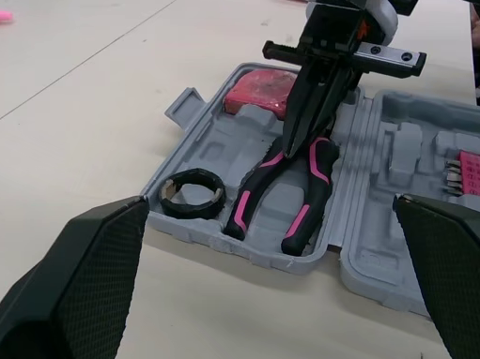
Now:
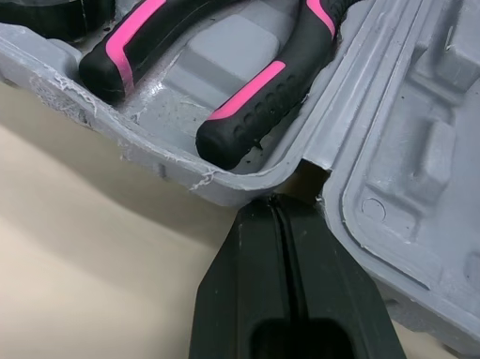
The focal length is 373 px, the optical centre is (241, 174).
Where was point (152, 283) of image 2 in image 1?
[279, 314]
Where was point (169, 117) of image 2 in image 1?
[264, 240]
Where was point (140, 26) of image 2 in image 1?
[244, 205]
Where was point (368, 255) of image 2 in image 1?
[366, 277]
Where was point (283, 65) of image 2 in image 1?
[309, 206]
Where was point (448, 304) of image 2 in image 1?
[407, 289]
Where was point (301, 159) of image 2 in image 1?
[328, 244]
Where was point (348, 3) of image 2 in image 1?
[332, 162]
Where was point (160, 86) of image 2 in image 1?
[255, 227]
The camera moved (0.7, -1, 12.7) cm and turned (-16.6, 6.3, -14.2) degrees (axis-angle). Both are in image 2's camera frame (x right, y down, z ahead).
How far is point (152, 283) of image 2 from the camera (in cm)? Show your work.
Match in image 1: (279, 314)
Lens distortion: small
With the camera's turn undone = (279, 314) rotated by (16.6, -6.3, 14.2) degrees = (217, 200)
Parallax in y = 200 - 283 = -83 px
Pixels from centre = 200 - 174 = 26 px
Depth = (focal length · move down - pixels from centre · move ahead) / parallax = (373 · (-1) - 26 · 12.7) / (-83) = (-373 - 330.2) / (-83) = -703.2 / (-83) = 8.5 cm
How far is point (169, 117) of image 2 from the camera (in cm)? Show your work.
Match in image 1: (264, 240)
Lens distortion: small
With the camera's turn undone = (264, 240) rotated by (16.6, -6.3, 14.2) degrees = (220, 131)
Parallax in x = 220 - 169 = 51 px
Pixels from centre = 220 - 241 = -21 px
Depth = (focal length · move right - pixels from centre · move ahead) / parallax = (373 · 0.7 - (-21) · 12.7) / 51 = (261.1 - (-266.7)) / 51 = 527.8 / 51 = 10.3 cm
